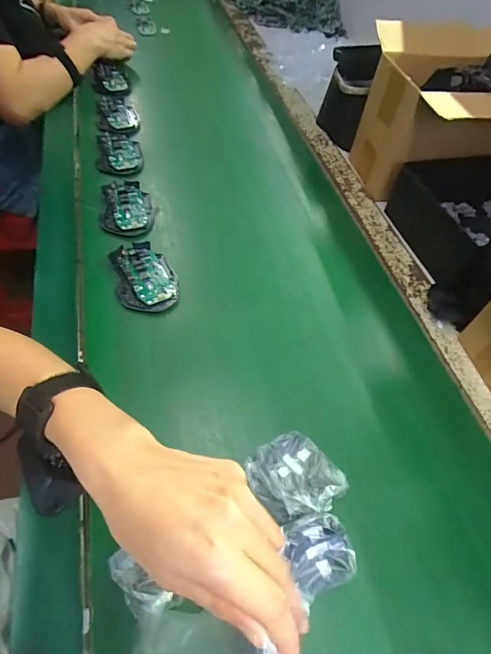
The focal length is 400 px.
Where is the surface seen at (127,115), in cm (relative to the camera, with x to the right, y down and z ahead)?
(-24.6, -44.1, 83.3)

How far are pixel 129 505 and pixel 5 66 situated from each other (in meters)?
0.898

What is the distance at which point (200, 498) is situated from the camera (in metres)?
0.218

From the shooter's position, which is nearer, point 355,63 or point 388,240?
point 388,240

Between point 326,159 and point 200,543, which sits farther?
point 326,159

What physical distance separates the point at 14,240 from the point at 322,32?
42.08 inches

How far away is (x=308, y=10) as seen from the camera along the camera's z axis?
1216 millimetres

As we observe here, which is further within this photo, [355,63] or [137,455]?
[355,63]

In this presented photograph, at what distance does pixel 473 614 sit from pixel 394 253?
430 millimetres

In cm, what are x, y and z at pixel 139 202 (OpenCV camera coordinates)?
(-16.7, -19.6, 63.0)

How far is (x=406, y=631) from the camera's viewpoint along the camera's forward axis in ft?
1.070

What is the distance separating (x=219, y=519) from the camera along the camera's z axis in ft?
0.680

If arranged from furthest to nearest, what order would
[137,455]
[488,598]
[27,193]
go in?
[27,193]
[488,598]
[137,455]

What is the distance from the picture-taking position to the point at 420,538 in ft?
1.202

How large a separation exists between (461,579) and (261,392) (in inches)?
16.37

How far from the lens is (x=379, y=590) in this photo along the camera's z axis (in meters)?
0.346

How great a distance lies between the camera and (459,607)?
33.4 centimetres

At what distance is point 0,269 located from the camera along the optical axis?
117.9 cm

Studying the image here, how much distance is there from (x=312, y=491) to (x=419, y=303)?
305 millimetres

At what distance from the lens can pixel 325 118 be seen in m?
0.824

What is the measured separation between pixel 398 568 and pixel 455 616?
5.2cm

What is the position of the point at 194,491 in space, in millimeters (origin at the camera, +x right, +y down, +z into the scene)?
(-28, 91, 221)

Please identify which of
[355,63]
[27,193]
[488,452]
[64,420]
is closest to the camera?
[64,420]
